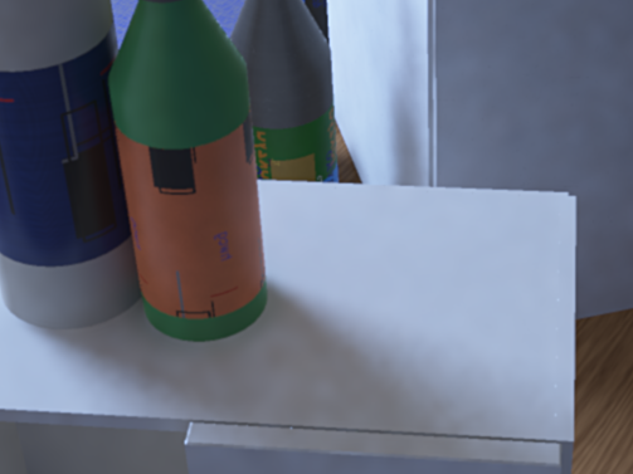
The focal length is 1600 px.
the bottle @ (188, 154) vs point (91, 444), which is further away
1. the bottle @ (188, 154) 2. point (91, 444)
2

Range to point (200, 125)?
1. 0.337 m 2. 0.696 m
2

How far from the bottle @ (188, 154) is point (414, 274)?
1. 0.156 m 2. 0.106 m
1

Find the depth of point (417, 175).
1. 1.093 m 2. 0.309 m 3. 0.581 m
1

depth check: point (18, 470) vs point (361, 155), which is farther
1. point (18, 470) 2. point (361, 155)
2

